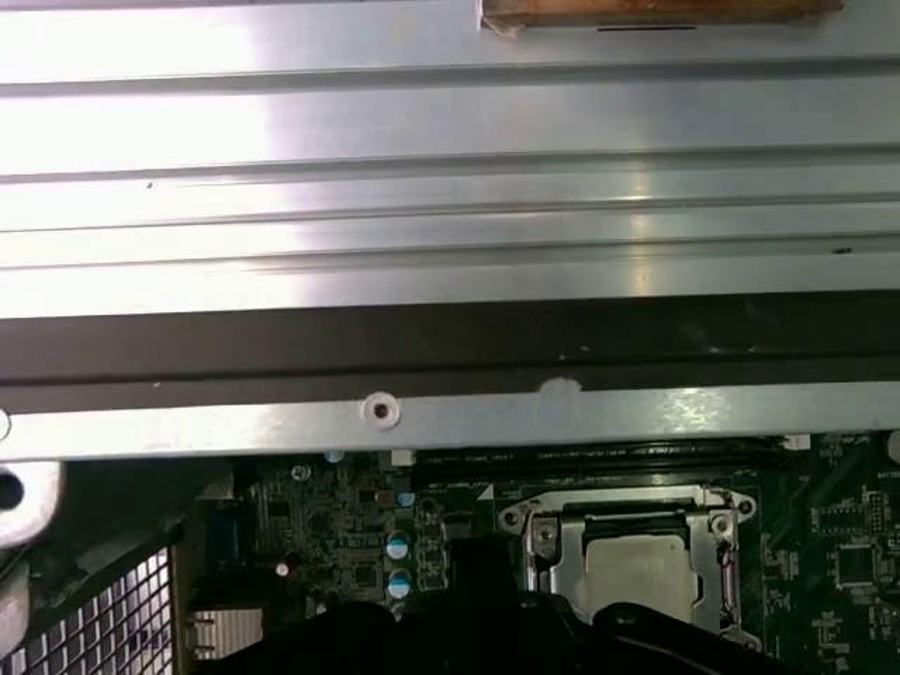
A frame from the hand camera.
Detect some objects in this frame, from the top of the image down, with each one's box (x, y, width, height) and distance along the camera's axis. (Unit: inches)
green computer motherboard: [236, 435, 664, 239]; 8.7 in
metal CPU socket bracket: [499, 485, 260, 163]; 8.4 in
blue capacitor: [385, 530, 24, 31]; 8.3 in
metal grille: [0, 548, 174, 127]; 6.1 in
blue capacitor: [387, 570, 25, 30]; 8.2 in

